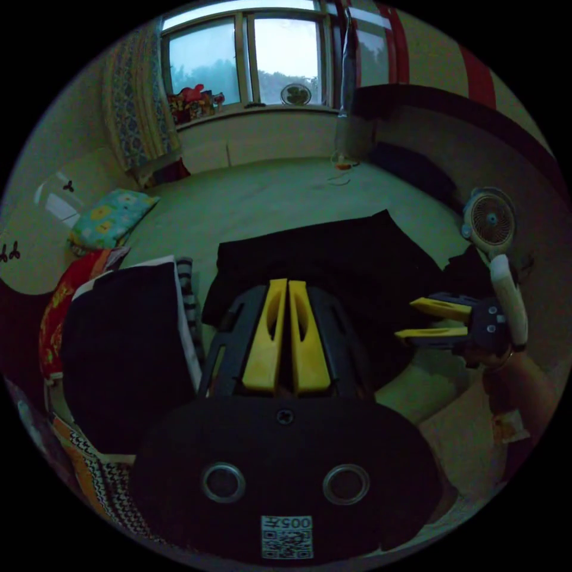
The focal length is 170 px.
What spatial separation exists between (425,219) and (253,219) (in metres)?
0.891

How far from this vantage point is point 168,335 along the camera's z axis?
253 mm

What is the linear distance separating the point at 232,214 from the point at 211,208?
18.0cm

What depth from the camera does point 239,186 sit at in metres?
0.931

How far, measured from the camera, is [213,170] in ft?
4.284

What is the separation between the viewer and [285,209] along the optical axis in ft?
2.287

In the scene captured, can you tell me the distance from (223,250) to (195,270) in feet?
0.380

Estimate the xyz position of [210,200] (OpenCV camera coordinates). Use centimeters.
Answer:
(-45.0, -52.5, 82.5)

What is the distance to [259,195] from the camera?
813mm

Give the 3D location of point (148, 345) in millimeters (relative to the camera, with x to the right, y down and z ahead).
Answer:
(-246, 95, 221)

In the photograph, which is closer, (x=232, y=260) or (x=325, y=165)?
(x=232, y=260)

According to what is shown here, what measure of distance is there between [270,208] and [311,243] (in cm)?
34.1

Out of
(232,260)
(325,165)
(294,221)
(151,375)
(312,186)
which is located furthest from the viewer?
(325,165)

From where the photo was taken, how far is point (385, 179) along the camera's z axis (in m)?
1.019

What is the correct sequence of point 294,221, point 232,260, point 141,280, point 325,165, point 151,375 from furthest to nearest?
point 325,165 → point 294,221 → point 232,260 → point 141,280 → point 151,375

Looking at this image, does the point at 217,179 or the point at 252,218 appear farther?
the point at 217,179

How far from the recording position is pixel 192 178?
3.981 feet

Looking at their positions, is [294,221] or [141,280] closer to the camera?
[141,280]

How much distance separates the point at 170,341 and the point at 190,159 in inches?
72.45

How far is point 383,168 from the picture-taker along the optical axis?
4.015 feet

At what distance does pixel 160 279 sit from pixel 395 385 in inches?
21.99

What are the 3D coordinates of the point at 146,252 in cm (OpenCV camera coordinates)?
(-65.0, -17.8, 59.2)

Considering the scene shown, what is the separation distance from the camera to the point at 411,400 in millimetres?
266
